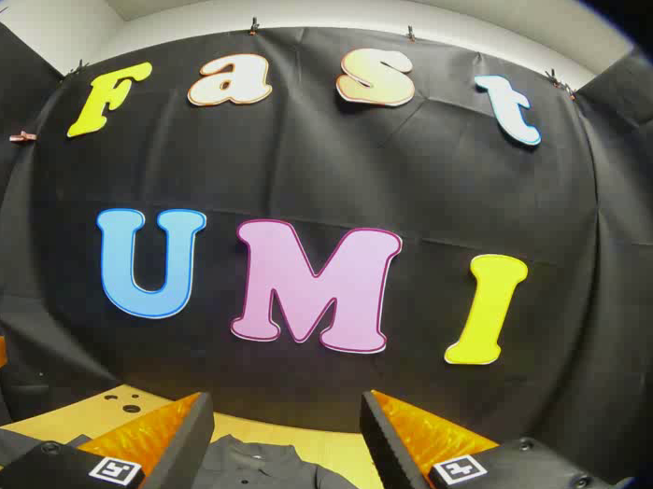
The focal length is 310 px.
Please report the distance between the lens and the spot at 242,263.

67 cm

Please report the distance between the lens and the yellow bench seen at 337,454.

59 cm

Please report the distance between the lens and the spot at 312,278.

66 cm

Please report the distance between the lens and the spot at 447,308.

66 cm

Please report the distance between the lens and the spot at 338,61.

71 cm

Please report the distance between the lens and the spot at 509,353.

65 cm

